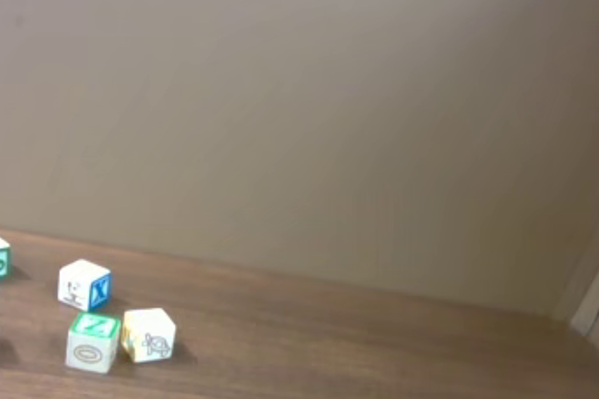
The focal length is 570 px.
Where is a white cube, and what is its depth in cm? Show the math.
Position in the image: (149, 328)
Opposite edges: (123, 335), (174, 335)
Apparent size = 174 - 123 = 51 px
Actual size ~ 3.7 cm
Distance = focal length * actual size / apparent size = 570 * 3.7 / 51 = 41.4 cm
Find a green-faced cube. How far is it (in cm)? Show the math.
Position in the image: (95, 329)
Opposite edges: (87, 370), (98, 315)
Apparent size = sqrt((98 - 87)**2 + (370 - 315)**2) = 56 px
Actual size ~ 4.0 cm
Distance = focal length * actual size / apparent size = 570 * 4.0 / 56 = 40.7 cm
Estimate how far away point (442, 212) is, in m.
0.657
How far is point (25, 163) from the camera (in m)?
0.560
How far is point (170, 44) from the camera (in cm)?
53.5
